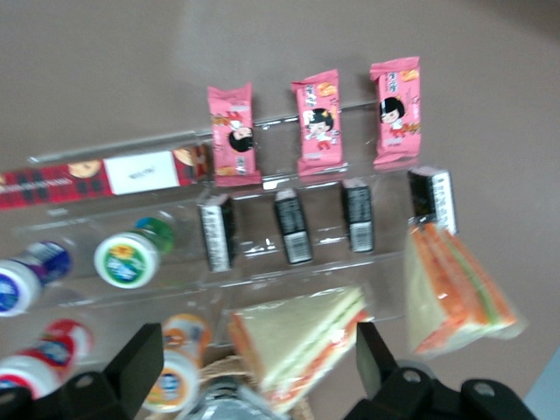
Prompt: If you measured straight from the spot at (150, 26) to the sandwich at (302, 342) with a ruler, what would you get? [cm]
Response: around 42.7 centimeters

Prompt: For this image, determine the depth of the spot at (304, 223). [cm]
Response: around 35.7 centimeters

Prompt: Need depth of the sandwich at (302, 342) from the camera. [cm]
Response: around 29.8 centimeters

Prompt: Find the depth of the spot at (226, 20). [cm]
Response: around 43.6 centimeters

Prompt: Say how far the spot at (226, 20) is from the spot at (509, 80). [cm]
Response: around 39.4 centimeters

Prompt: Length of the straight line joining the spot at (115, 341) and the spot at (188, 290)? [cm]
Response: around 15.3 centimeters

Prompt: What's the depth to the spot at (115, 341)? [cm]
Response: around 51.3 centimeters

